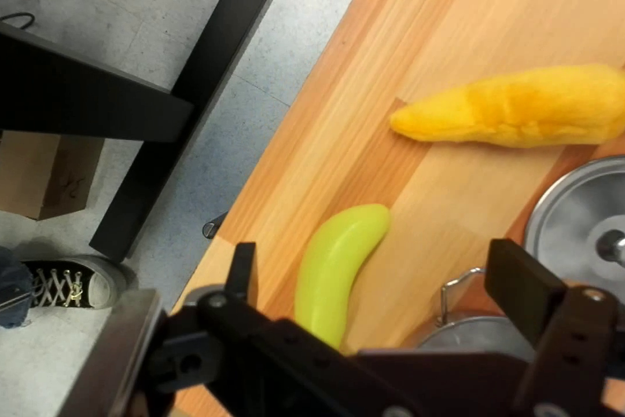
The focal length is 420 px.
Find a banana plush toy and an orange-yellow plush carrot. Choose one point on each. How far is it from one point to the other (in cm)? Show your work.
Banana plush toy: pixel (331, 272), depth: about 22.2 cm
Orange-yellow plush carrot: pixel (516, 107), depth: about 19.2 cm
Offset across the image: about 11.4 cm
Depth offset = 22.2 - 19.2 = 3.0 cm
Total distance = sqrt(offset across the image^2 + depth offset^2) = sqrt(11.4^2 + 3.0^2) = 11.8 cm
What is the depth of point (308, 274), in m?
0.23
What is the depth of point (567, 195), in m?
0.22
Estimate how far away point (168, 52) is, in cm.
75.2
